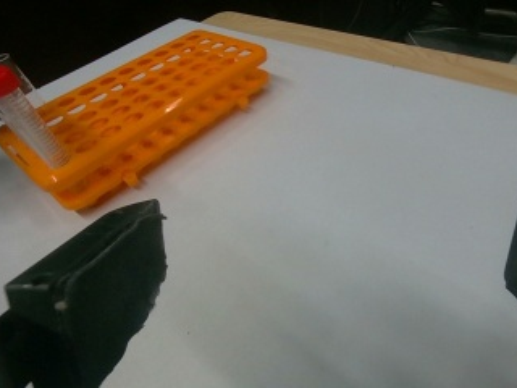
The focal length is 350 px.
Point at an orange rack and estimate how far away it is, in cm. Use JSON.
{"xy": [121, 120], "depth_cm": 30.1}
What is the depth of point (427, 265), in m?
0.226
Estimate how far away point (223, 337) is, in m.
0.210
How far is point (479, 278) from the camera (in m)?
0.216
